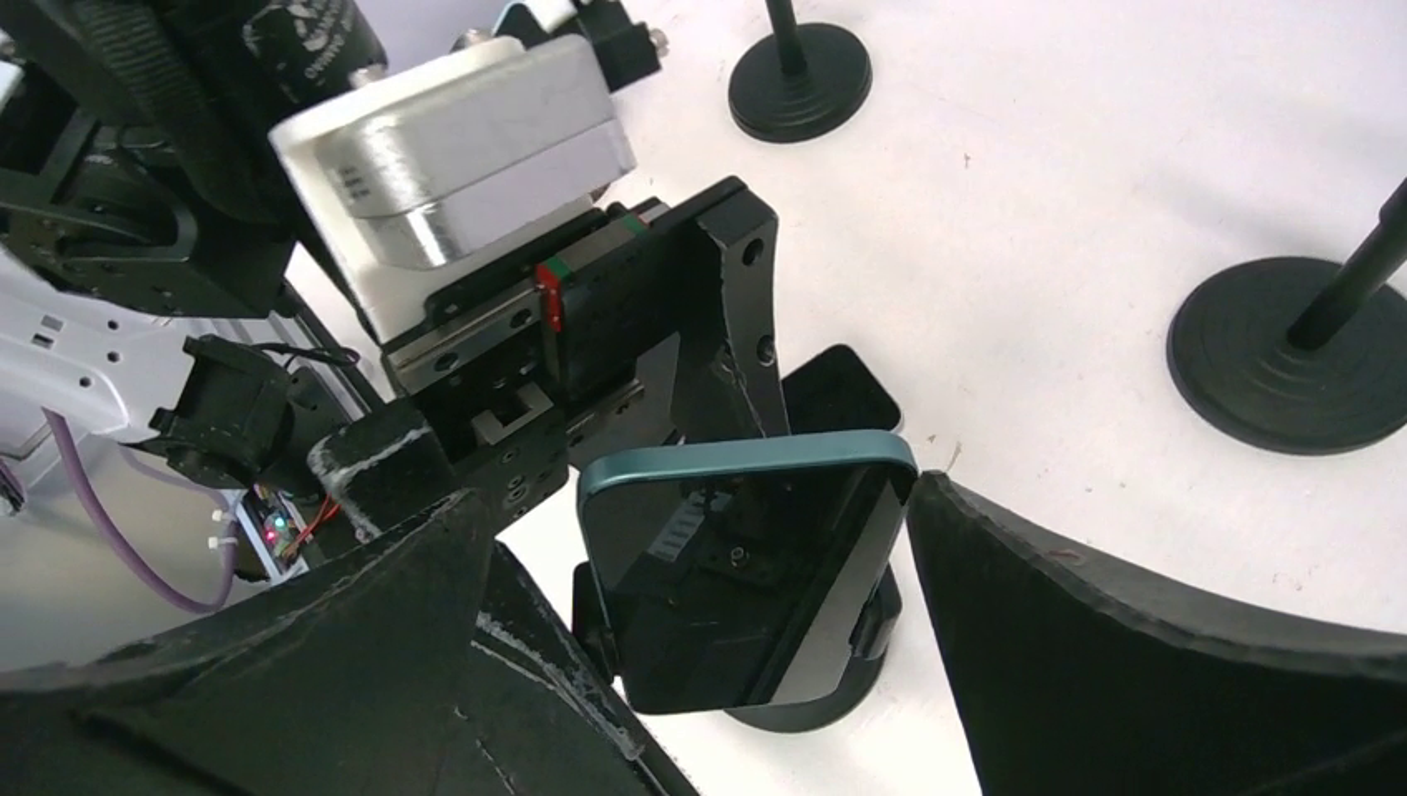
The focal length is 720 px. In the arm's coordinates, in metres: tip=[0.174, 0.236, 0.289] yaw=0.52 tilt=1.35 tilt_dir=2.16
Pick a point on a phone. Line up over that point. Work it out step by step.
Phone: pixel (740, 531)
Going straight down, the gripper lands at: (713, 506)
Error right in the image ≈ 0.004 m
Error up in the image ≈ -0.003 m
Image right, in the arm's axes = (cos(yaw), sin(yaw)) = (cos(0.52), sin(0.52)) = (0.868, 0.497)
Image up, in the arm's axes = (-sin(yaw), cos(yaw)) = (-0.497, 0.868)
Move = error right × image right + error up × image up = 0.004 × (0.868, 0.497) + (-0.003) × (-0.497, 0.868) = (0.005, -0.001) m
Goal = tip + move = (0.174, 0.236) + (0.005, -0.001) = (0.179, 0.235) m
Length of the move = √(0.005² + (-0.001)²) = 0.005 m
Lined up to begin with (within 0.02 m)? 0.005 < 0.02, so yes
